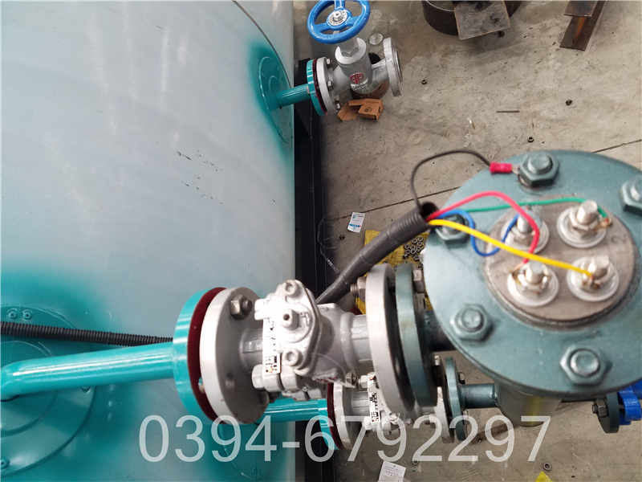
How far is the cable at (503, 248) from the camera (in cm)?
23.7
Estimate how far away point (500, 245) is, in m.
0.233
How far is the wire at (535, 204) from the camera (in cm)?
25.5
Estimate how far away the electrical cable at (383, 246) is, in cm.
33.9
